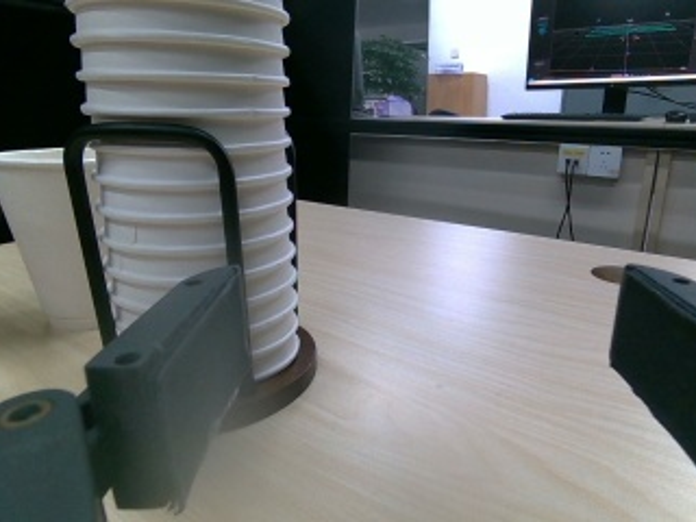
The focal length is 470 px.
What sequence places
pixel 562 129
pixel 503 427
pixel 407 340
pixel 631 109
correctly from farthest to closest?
pixel 631 109, pixel 562 129, pixel 407 340, pixel 503 427

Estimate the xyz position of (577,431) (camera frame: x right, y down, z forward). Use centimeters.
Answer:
(10.1, 7.5, 19.9)

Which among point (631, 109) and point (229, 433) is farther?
point (631, 109)

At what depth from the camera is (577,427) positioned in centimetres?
20.2

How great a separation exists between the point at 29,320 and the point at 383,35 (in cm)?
506.1

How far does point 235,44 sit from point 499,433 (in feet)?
0.633

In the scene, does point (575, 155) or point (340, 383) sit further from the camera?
point (575, 155)

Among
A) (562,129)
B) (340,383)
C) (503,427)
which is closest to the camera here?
(503,427)

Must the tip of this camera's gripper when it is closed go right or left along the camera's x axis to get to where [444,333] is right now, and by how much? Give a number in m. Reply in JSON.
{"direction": "right", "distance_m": 0.043}

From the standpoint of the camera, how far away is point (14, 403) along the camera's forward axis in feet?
0.222

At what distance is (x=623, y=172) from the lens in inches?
50.27

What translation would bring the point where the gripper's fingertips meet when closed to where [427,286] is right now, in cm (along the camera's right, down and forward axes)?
(4.6, 1.4, 26.6)

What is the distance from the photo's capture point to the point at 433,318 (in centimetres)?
31.7

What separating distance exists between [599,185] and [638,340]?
1435 mm

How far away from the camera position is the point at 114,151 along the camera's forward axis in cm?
19.2

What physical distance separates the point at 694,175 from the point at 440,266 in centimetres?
114.4

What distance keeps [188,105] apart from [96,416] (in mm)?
144

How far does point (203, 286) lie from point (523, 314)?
0.274 metres

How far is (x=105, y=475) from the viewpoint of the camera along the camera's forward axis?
0.225ft

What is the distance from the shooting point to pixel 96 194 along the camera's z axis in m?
0.239

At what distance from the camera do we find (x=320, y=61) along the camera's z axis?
55.17 inches

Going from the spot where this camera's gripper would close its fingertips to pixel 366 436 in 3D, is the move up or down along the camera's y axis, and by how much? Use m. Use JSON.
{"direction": "down", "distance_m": 0.070}

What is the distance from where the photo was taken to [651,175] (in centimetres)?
123.4

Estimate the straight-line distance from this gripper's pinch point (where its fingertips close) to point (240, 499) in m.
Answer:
0.118

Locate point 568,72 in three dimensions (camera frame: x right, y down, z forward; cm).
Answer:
(78.3, -66.8, 160.6)

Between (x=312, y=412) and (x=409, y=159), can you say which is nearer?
(x=312, y=412)

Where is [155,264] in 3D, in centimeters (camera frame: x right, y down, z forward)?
(-7.8, 0.1, 20.1)
